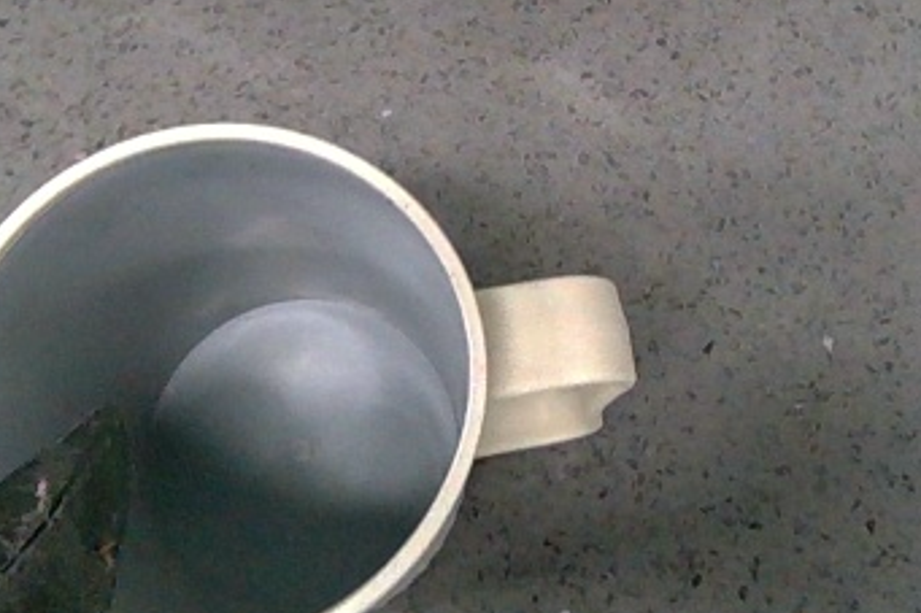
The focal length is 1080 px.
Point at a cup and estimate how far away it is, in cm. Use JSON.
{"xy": [230, 284], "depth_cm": 23.6}
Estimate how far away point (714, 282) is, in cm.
25.8
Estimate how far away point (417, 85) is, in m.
0.28
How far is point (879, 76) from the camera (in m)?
0.28
